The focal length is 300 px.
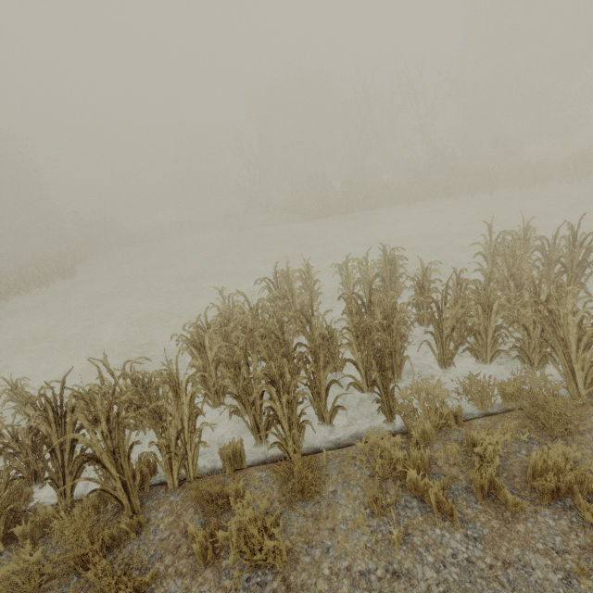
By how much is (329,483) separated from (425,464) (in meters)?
1.19

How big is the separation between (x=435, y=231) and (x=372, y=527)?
15.5m

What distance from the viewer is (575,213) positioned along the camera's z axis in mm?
13703

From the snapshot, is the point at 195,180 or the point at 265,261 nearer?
the point at 265,261

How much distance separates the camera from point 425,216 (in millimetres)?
19609

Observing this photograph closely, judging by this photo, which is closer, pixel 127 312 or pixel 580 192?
pixel 127 312

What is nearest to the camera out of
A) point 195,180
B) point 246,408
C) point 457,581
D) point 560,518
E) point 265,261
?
point 457,581

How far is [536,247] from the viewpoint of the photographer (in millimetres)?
7496

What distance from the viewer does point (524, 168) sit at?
20.0 metres

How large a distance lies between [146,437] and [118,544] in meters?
2.38

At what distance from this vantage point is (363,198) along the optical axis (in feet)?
83.8

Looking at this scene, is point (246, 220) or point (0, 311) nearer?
point (0, 311)

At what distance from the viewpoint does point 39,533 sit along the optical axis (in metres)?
3.81

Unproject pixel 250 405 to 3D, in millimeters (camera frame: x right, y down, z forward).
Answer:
(-734, 1743, 4746)

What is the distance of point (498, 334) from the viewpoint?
5.36 meters

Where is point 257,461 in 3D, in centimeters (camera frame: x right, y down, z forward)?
(-60, 251, 450)

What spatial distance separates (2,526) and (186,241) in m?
30.4

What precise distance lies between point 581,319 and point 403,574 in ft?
14.7

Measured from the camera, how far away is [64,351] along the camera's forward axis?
35.7 feet

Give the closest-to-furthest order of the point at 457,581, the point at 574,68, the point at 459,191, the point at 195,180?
the point at 457,581 → the point at 459,191 → the point at 574,68 → the point at 195,180

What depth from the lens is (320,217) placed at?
2792 centimetres

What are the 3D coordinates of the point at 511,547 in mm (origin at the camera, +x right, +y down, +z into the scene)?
(2019, 2349, 2779)
